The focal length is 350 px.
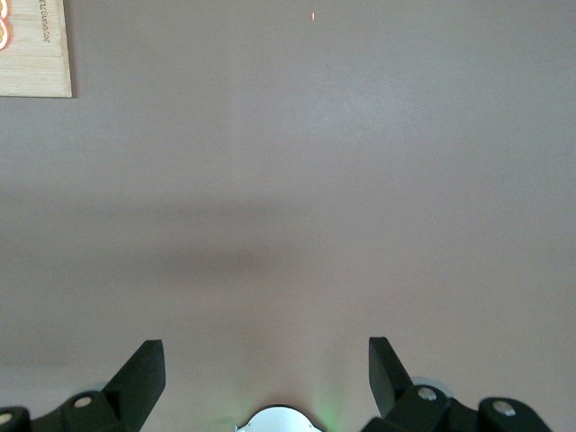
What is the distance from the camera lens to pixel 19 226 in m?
0.65

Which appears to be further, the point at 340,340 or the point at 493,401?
the point at 340,340

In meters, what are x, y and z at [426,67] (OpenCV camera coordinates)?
(0.227, -0.250, 0.578)

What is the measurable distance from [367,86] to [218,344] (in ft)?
1.83

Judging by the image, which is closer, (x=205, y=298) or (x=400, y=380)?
(x=400, y=380)

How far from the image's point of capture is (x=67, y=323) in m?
0.69

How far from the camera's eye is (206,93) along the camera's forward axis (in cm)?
59.4

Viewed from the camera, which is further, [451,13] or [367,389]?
[367,389]

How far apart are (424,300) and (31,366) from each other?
803mm

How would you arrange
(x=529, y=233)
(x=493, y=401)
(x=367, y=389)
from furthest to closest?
(x=367, y=389), (x=529, y=233), (x=493, y=401)

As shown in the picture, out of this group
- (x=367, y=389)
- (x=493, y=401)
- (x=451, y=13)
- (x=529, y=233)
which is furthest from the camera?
(x=367, y=389)

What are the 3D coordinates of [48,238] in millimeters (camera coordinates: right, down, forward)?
(-458, 41, 653)

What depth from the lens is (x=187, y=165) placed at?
0.62 meters

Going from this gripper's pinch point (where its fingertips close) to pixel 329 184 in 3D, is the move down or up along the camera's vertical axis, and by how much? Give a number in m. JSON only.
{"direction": "up", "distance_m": 0.118}

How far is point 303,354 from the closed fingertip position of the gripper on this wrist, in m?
0.57

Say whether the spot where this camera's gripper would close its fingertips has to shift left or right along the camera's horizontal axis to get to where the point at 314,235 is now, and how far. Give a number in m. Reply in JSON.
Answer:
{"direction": "right", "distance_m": 0.056}

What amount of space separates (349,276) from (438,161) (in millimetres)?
262

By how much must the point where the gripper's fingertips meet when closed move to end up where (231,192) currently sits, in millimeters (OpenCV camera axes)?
(-94, -105, 464)

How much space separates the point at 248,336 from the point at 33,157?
516 millimetres

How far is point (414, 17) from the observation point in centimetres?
56.2

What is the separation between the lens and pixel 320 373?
0.70 meters

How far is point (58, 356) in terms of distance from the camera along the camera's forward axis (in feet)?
2.31

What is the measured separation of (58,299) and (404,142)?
72.1 cm

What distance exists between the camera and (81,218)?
2.111 feet

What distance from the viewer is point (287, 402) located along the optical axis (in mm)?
716

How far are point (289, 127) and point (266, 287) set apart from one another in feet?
0.98

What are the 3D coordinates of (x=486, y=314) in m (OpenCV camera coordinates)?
(0.378, 0.187, 0.666)
